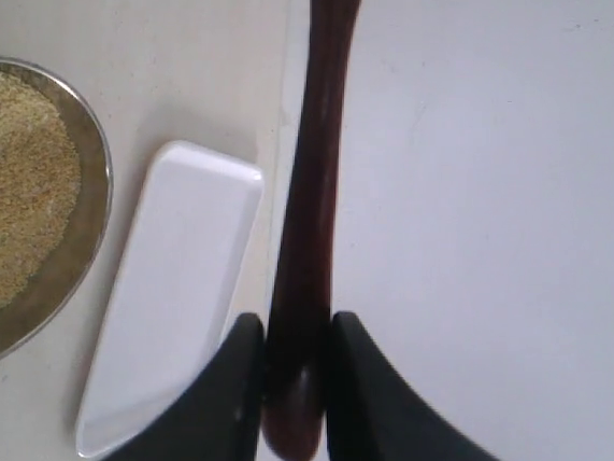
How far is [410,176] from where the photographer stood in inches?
21.23

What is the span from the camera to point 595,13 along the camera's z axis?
417mm

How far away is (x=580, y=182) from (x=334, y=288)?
0.288 metres

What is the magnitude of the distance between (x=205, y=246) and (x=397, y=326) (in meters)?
0.244

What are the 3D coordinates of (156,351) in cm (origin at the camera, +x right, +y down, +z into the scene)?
(-13.8, 11.0, 49.0)

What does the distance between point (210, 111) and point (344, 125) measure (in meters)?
0.156

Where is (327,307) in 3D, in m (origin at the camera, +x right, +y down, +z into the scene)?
(0.004, 0.016, 0.114)

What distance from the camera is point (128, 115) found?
1.205ft

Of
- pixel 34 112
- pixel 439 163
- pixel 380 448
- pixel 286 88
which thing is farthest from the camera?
pixel 286 88

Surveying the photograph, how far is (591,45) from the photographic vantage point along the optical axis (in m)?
0.426

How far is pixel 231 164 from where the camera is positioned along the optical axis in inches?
19.69

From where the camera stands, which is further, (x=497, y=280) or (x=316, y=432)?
(x=497, y=280)

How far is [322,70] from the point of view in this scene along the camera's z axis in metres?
0.111

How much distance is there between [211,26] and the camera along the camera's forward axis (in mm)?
423

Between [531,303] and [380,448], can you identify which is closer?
[380,448]

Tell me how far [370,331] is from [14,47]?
0.478 m

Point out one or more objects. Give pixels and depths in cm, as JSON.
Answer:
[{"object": "tabletop", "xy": [495, 243], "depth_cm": 52.3}, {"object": "tray", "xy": [172, 297], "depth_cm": 48.6}, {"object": "metal bowl", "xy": [90, 190], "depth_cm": 27.2}, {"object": "spoon", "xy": [316, 190], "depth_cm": 11.2}]

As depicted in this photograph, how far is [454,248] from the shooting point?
54.6cm
